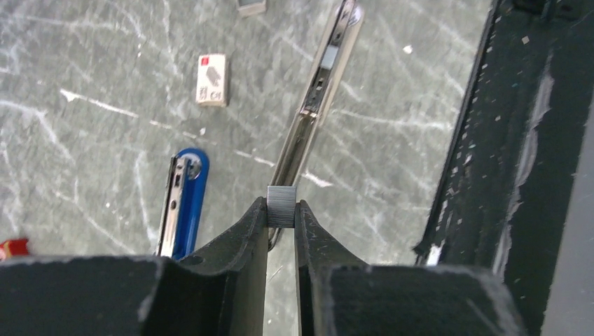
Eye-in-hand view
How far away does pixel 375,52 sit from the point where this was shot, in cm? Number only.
33.7
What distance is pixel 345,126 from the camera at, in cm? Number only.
32.5
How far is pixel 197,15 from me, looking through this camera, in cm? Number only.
35.2
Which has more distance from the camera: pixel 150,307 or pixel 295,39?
pixel 295,39
